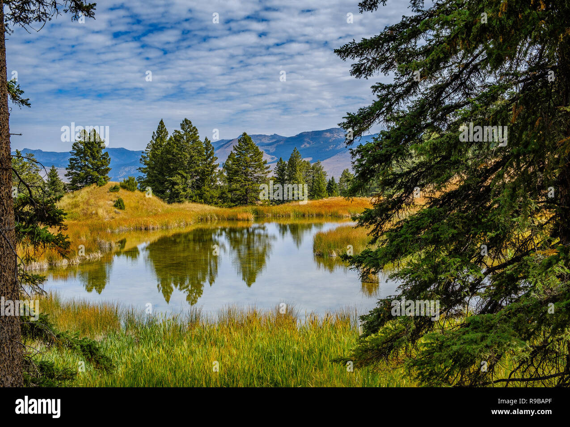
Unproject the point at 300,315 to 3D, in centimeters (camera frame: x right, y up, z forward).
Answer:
(41, -278, 969)

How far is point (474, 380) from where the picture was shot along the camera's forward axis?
3025 millimetres

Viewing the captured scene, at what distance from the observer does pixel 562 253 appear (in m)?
2.49

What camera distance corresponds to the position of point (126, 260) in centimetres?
1812

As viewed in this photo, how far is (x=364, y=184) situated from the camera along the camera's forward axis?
4.26m

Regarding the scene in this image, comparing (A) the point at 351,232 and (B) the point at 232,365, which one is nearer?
(B) the point at 232,365

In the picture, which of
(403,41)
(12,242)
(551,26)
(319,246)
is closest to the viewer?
(551,26)

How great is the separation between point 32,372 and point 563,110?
18.1 ft

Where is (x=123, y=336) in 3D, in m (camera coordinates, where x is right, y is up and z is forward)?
(-3.38, -2.58, 7.41)

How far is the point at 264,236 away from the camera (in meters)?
27.0

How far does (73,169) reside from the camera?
162 feet

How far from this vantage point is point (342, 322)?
767cm

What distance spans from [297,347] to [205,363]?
1557mm

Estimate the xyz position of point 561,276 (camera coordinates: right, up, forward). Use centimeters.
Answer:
(226, -51, 292)

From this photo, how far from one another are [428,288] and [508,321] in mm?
1169

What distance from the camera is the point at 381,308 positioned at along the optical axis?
355cm

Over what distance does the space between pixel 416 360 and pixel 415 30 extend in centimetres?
386

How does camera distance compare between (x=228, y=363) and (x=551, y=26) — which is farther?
(x=228, y=363)

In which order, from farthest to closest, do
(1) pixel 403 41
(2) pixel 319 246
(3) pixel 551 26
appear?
(2) pixel 319 246, (1) pixel 403 41, (3) pixel 551 26

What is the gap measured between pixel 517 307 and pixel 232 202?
53111 millimetres

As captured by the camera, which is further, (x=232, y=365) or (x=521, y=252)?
(x=232, y=365)

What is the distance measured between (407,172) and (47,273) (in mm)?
15720

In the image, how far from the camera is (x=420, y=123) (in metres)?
3.99
